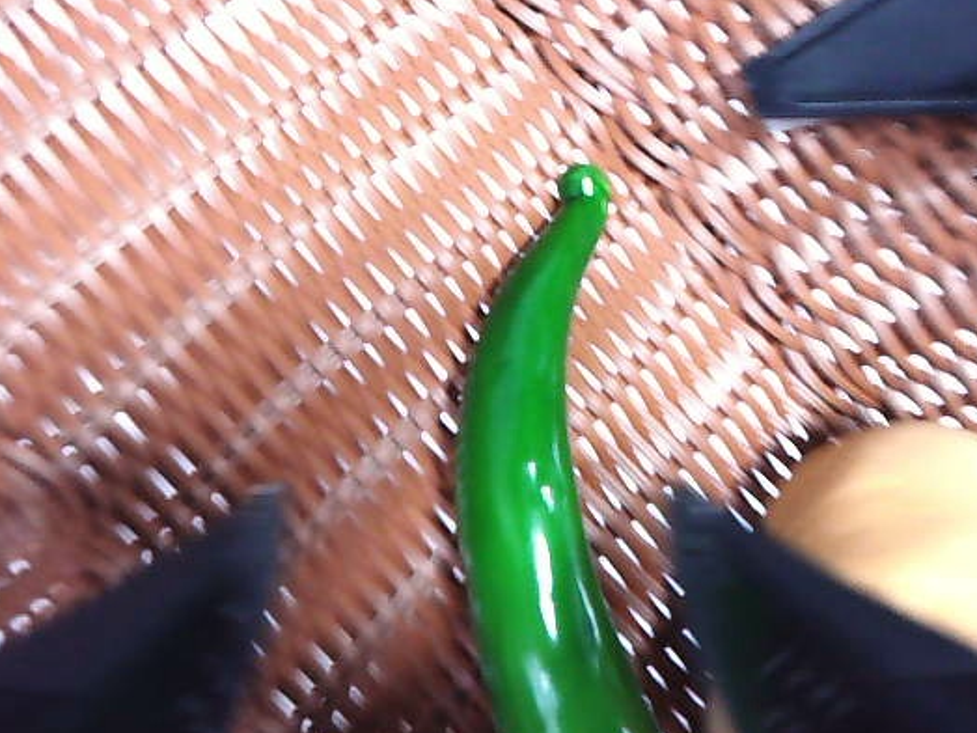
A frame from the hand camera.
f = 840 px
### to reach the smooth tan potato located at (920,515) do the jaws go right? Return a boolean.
true

